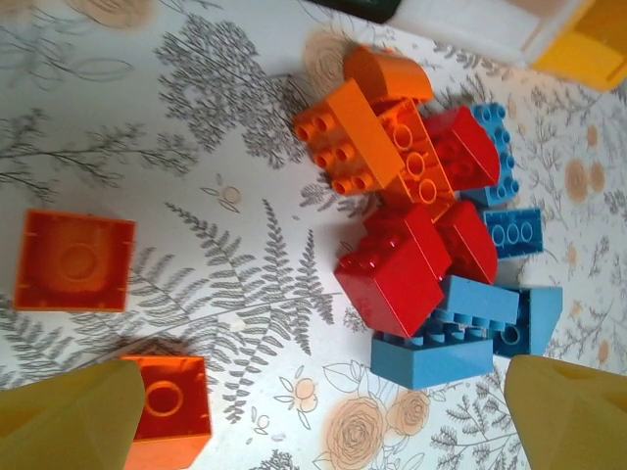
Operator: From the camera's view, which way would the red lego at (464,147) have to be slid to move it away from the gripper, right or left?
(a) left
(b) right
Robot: (b) right
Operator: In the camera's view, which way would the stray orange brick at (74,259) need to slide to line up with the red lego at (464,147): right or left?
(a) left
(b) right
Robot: (b) right
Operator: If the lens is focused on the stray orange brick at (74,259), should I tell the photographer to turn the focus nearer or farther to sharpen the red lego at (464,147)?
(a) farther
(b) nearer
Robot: (a) farther
